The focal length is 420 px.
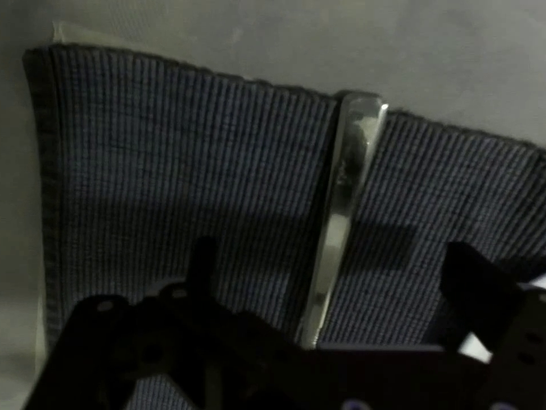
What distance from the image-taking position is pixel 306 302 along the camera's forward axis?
0.189m

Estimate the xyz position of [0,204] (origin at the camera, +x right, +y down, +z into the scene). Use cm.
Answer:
(-12.4, 0.0, 18.5)

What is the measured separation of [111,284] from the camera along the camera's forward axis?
194mm

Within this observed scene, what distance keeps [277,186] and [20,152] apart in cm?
11.0

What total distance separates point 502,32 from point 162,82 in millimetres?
120

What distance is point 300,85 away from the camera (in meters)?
0.155

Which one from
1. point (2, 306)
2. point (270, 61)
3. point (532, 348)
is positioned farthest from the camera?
point (2, 306)

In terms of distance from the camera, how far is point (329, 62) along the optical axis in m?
0.151

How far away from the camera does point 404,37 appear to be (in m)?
0.146

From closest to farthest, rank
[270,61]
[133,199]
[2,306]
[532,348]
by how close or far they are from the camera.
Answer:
[532,348], [270,61], [133,199], [2,306]

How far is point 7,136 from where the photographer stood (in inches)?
6.75

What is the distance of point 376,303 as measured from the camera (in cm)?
18.9

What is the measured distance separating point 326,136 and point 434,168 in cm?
4.3

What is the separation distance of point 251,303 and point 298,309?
2.2cm

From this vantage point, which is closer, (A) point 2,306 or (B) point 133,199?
(B) point 133,199

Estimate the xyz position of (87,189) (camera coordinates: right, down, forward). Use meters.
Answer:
(-0.079, -0.006, 0.175)

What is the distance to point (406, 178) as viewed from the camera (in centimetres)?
16.5

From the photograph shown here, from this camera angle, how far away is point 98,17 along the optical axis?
5.92 inches

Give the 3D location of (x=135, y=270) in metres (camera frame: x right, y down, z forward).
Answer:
(-0.064, 0.030, 0.190)

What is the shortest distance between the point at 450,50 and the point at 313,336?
0.425 feet

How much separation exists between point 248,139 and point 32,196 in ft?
0.335

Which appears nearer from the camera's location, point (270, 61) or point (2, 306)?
point (270, 61)
